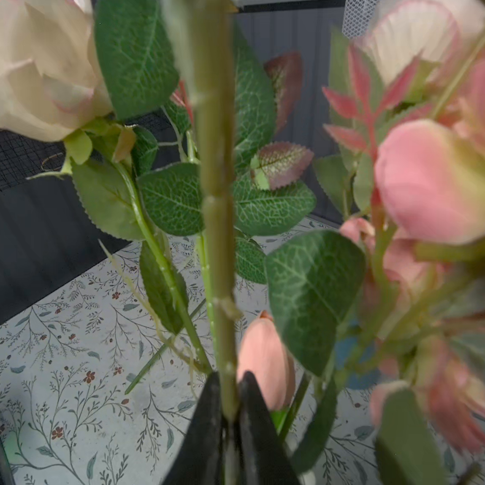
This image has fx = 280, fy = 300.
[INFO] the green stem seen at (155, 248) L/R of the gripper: Left
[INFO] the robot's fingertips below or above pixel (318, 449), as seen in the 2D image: Above
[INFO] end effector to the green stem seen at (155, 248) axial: 6 centimeters
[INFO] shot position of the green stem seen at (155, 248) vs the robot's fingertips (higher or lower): Higher
